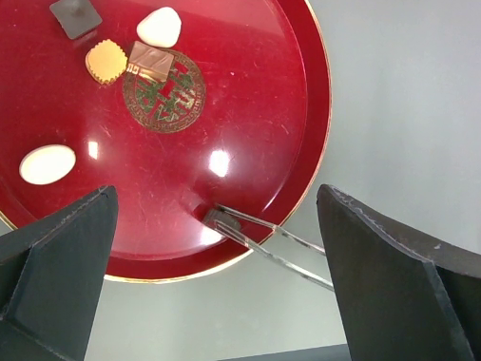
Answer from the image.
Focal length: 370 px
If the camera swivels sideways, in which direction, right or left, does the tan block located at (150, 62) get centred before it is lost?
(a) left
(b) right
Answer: a
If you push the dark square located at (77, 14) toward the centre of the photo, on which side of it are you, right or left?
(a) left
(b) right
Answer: a
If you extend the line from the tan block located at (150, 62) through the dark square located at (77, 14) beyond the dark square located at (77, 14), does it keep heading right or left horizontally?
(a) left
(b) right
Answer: a
